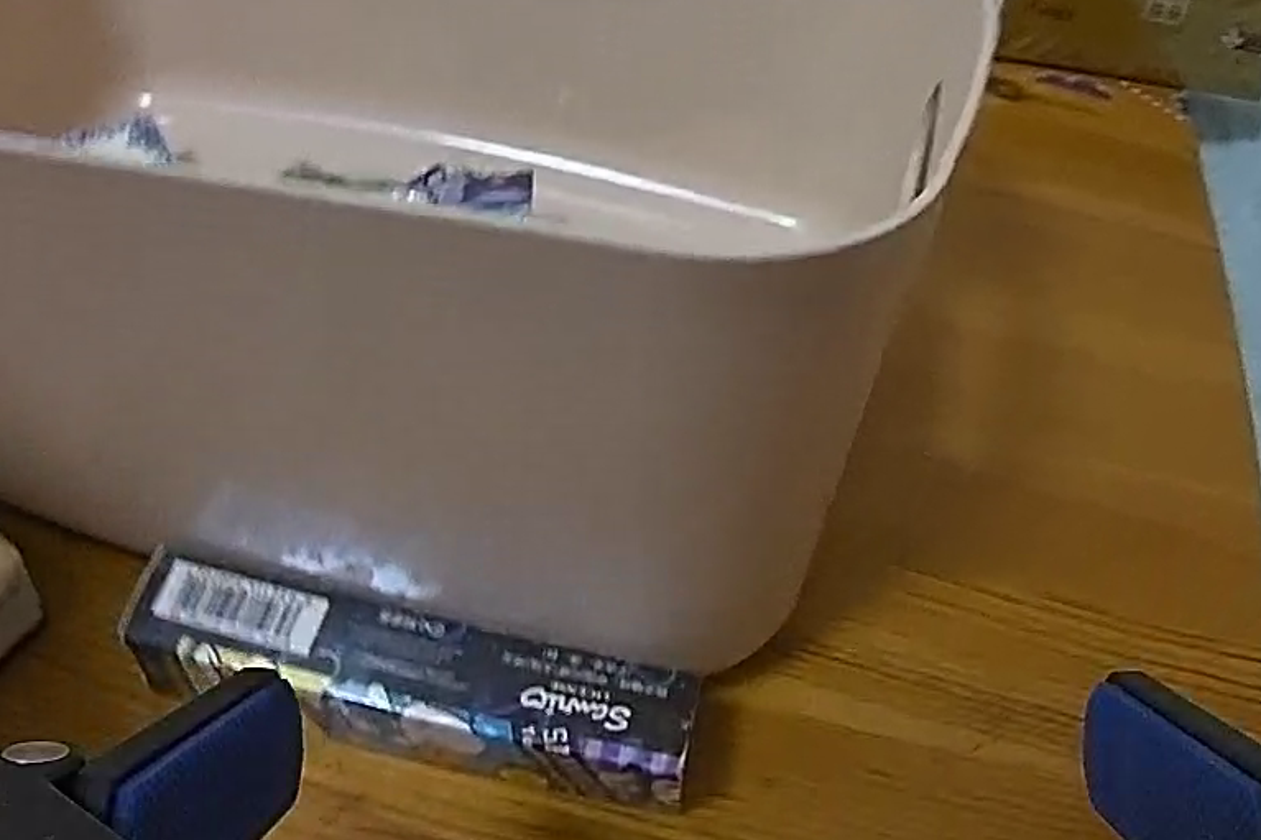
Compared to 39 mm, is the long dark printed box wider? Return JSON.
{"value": false}
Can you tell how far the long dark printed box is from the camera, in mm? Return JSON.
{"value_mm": 218}
